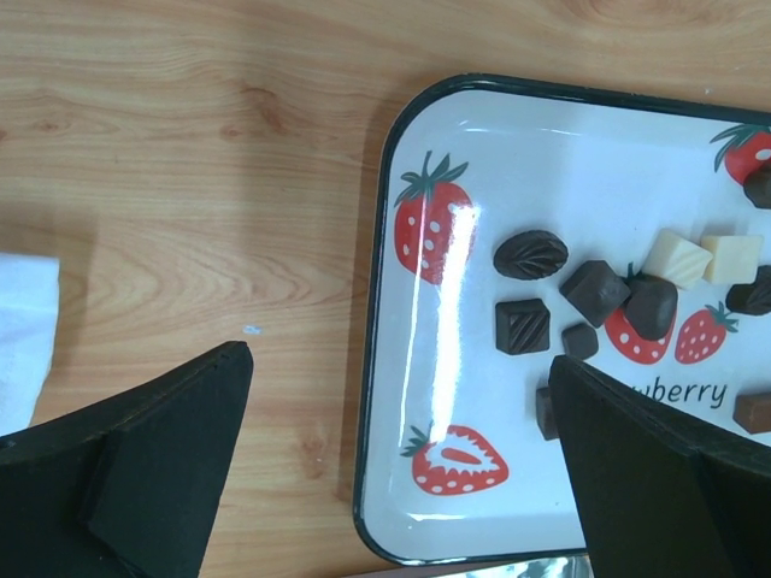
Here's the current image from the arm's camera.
If this photo were cropped to just its right half, would most of the strawberry-printed white tray seen at 521,155 survive the crop?
yes
Right or left: which direction should I push the strawberry-printed white tray seen at 521,155 to close its gap with the photo's centre line?
left
